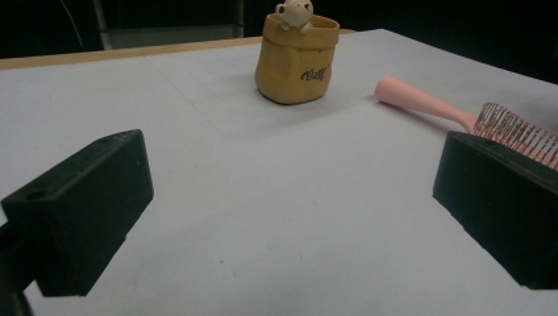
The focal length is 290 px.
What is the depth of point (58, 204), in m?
0.05
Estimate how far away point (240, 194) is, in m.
0.19
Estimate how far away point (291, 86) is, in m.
0.29
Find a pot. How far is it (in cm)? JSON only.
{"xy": [296, 59], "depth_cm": 27.5}
